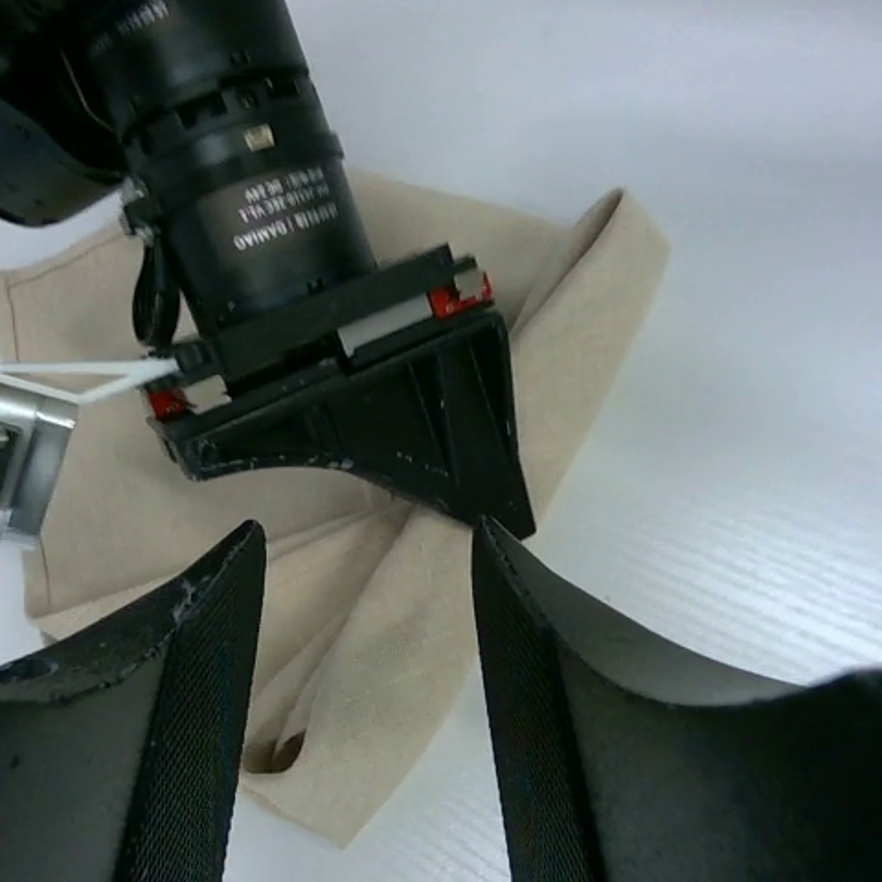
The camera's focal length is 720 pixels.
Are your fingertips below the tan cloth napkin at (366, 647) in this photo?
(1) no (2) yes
1
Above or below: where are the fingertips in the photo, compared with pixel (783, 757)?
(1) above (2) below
1
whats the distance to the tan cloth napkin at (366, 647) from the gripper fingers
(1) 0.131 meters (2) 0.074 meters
1
